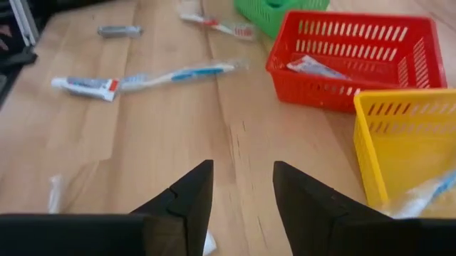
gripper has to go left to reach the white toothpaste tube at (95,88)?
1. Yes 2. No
1
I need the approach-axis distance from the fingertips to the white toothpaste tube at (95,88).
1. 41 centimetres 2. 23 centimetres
2
